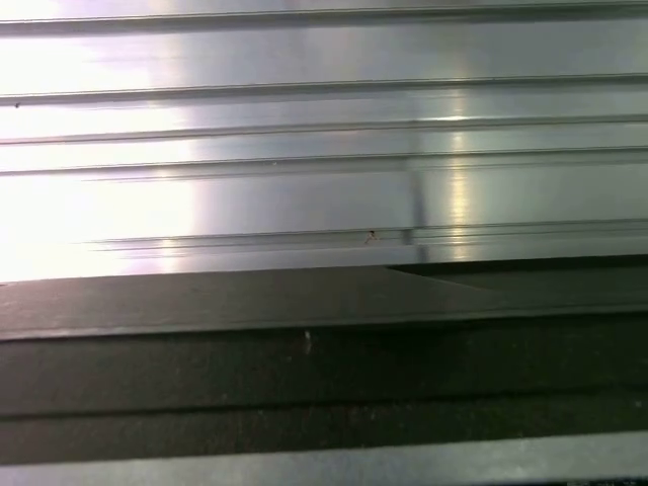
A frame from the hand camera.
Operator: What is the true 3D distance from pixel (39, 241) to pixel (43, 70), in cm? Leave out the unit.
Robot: 9.3
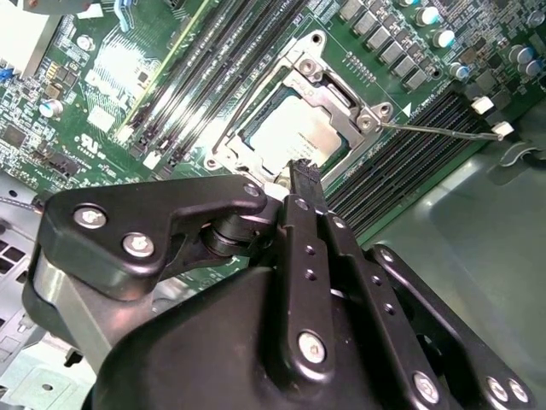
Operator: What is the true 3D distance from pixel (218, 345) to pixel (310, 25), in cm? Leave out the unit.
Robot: 16.5
